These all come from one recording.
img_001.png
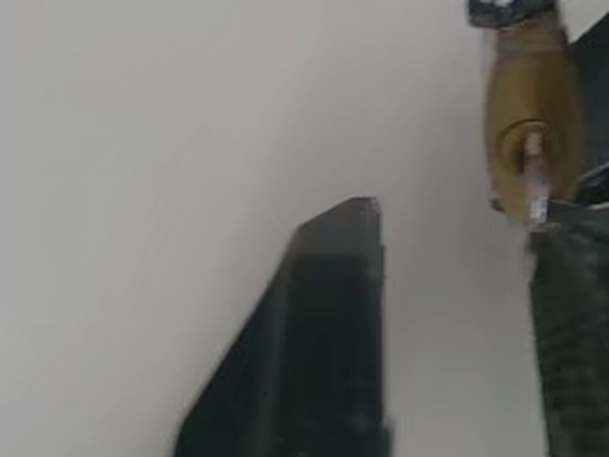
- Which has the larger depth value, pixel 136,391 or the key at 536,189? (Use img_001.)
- Given pixel 136,391 and the key at 536,189, the farther one from the lens is pixel 136,391.
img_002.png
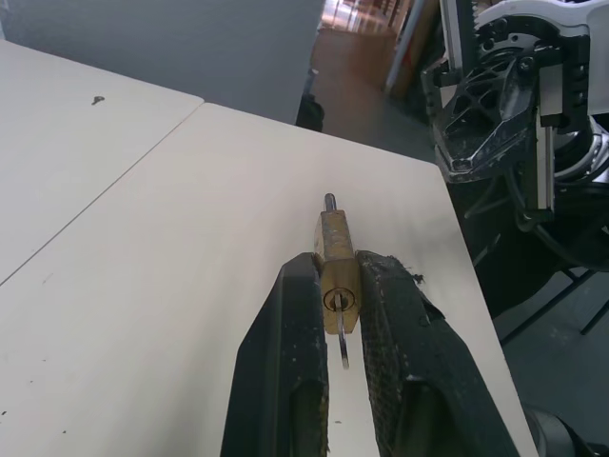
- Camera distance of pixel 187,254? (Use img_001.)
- Pixel 187,254 has a depth from the camera of 292 mm.
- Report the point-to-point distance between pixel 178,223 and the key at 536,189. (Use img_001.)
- A string stretched from pixel 178,223 to the key at 536,189 would measure 208 mm.
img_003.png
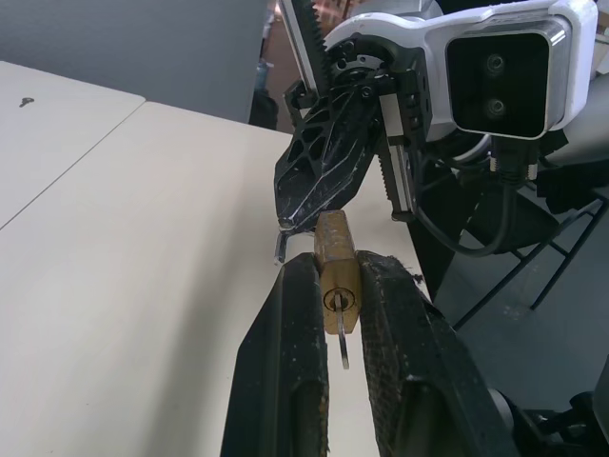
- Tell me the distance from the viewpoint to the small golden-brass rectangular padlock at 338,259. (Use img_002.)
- The distance from the camera to the small golden-brass rectangular padlock at 338,259 is 94 mm.
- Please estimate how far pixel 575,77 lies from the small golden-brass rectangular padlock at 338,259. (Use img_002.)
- From pixel 575,77 to the small golden-brass rectangular padlock at 338,259 it is 123 mm.
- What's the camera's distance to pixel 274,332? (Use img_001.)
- Measured from the camera, pixel 274,332 is 74 mm away.
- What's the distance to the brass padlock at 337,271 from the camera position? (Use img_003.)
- From the lens, the brass padlock at 337,271 is about 93 mm away.
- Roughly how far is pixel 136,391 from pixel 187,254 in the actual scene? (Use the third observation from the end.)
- The actual distance between pixel 136,391 and pixel 187,254 is close to 53 mm.
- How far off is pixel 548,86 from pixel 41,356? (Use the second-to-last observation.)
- The direct distance between pixel 41,356 and pixel 548,86 works out to 290 mm.
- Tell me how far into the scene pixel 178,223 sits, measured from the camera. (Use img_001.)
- The distance from the camera to pixel 178,223 is 302 mm.
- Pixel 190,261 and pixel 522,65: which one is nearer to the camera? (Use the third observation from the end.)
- Between pixel 522,65 and pixel 190,261, the nearer to the camera turns out to be pixel 522,65.
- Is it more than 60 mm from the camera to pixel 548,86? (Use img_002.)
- Yes.
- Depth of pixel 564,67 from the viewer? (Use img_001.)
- The depth of pixel 564,67 is 106 mm.
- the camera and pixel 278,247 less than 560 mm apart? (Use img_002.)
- Yes.
